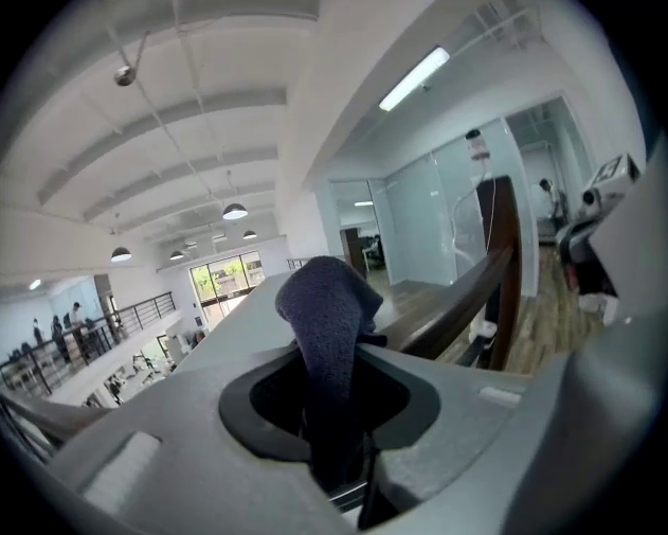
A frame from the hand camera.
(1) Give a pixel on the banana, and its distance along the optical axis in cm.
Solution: Not in the image
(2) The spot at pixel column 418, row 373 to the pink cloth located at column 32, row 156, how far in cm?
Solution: Not in the image
(3) Give a pixel on a dark blue cloth, and its distance along the optical axis in cm.
Solution: column 326, row 314, 9 cm
